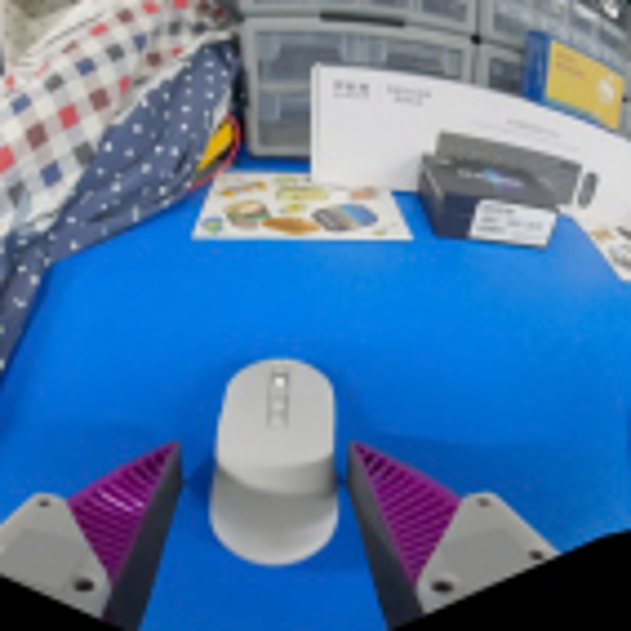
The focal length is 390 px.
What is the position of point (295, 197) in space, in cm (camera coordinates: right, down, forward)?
(-2.0, -12.8, 41.2)

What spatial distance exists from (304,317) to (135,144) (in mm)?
233

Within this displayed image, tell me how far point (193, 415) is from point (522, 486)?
0.678 feet

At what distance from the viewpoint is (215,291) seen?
0.30m

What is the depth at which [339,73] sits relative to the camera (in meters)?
0.34

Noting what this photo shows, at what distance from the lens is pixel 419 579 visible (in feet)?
0.23

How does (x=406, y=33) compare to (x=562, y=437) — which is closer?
(x=562, y=437)

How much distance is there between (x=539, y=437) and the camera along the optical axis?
0.22m

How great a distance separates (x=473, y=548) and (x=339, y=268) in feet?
0.88

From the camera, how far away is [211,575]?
153 millimetres

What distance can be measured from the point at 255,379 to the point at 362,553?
115 millimetres

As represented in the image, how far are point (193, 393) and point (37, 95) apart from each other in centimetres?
29.0

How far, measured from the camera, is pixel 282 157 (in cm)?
49.3

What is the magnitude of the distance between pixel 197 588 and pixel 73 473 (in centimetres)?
9.9

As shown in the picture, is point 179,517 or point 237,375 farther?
point 237,375

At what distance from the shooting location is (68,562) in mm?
63

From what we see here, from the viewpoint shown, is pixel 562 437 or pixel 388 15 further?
pixel 388 15

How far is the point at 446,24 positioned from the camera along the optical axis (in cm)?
34.2

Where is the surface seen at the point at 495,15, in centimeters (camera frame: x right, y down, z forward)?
(24.0, -35.3, 32.1)

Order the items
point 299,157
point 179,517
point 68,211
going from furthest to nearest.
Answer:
point 299,157
point 68,211
point 179,517

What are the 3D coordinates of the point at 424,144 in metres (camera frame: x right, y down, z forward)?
(0.127, -0.186, 0.392)

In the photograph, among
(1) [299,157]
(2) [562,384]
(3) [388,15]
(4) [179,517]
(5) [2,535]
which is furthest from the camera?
(1) [299,157]

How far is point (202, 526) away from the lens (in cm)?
17.2
